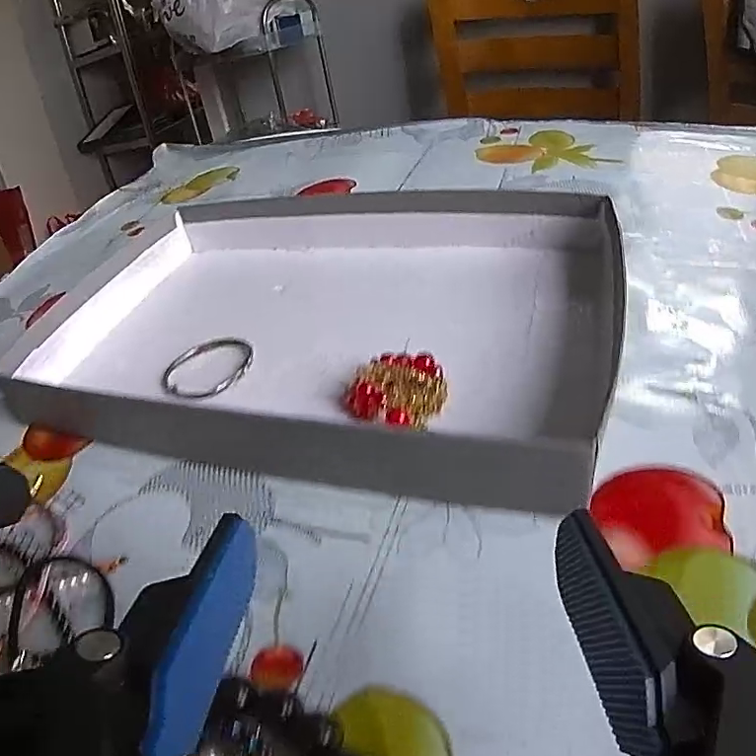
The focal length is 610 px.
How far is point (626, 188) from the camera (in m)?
0.397
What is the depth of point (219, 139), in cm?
148.2
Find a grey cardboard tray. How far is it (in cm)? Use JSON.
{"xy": [508, 288], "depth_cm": 30.9}
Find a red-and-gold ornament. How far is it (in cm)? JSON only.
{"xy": [399, 391], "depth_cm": 24.5}
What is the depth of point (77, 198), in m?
2.274
